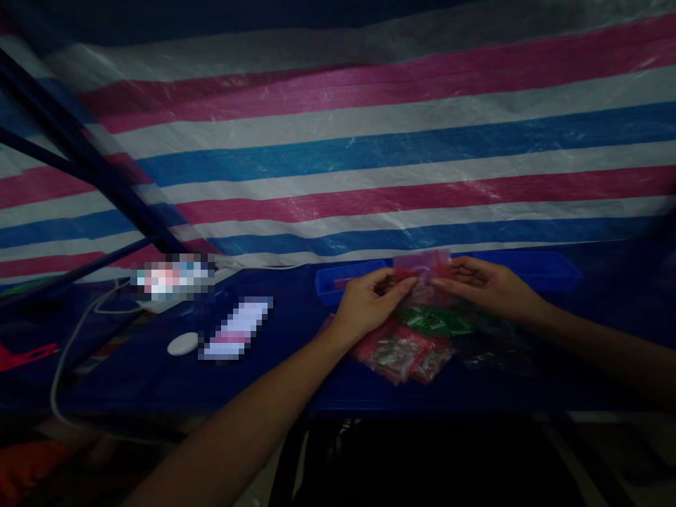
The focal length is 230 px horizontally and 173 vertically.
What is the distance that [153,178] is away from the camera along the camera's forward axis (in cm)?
52.6

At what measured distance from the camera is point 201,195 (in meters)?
0.539

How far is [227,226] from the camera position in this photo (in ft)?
2.049

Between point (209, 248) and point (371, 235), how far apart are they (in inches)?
17.82

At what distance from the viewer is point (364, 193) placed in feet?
1.666

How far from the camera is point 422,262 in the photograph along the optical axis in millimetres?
317

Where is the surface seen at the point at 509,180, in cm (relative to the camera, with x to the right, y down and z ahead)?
(37.1, -20.8, 47.2)

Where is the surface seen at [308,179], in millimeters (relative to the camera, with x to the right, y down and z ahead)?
(-60, -210, 498)

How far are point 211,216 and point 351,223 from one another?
0.356 metres

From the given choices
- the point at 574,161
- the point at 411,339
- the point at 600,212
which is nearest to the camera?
the point at 411,339

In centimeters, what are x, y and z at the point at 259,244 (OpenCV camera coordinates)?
(-21.4, -3.4, 65.1)

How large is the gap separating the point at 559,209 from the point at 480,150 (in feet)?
0.851

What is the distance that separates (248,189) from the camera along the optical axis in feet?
1.701

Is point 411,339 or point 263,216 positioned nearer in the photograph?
point 411,339

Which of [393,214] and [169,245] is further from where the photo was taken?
[169,245]

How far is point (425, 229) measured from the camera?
0.560 meters

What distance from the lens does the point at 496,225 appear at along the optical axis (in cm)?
54.2

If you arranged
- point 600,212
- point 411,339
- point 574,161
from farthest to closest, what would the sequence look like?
point 600,212, point 574,161, point 411,339

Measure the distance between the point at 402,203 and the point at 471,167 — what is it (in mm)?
168

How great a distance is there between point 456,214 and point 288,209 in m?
0.393

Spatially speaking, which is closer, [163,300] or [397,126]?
[397,126]

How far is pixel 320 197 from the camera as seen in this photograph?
0.517 meters

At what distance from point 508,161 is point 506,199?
10.5 centimetres
